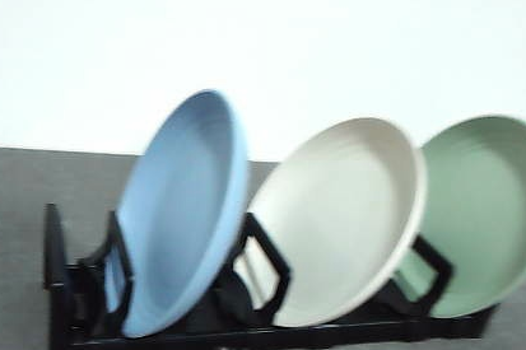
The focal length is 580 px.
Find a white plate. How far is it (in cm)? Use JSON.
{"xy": [348, 237], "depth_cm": 50.4}
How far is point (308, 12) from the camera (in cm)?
75.8
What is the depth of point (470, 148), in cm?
57.8
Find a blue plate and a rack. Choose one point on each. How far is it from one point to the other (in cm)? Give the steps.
Blue plate: pixel (185, 208), depth ≈ 47.5 cm
Rack: pixel (75, 330), depth ≈ 44.0 cm
Offset across the image ≈ 12.5 cm
Depth offset = 47.5 - 44.0 = 3.5 cm
Distance = √(offset across the image² + depth offset²) = √(12.5² + 3.5²) = 13.0 cm
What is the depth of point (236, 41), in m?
0.754
